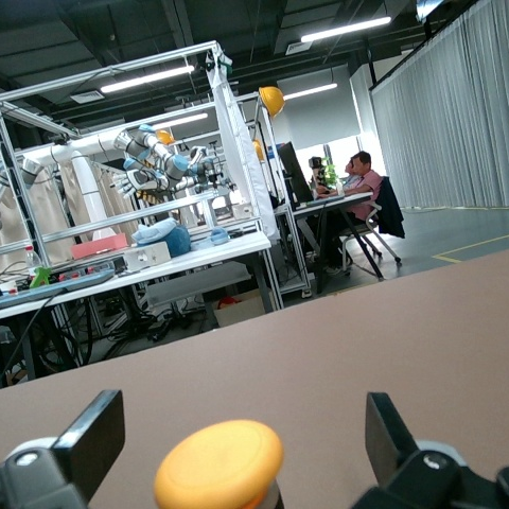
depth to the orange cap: 11 centimeters
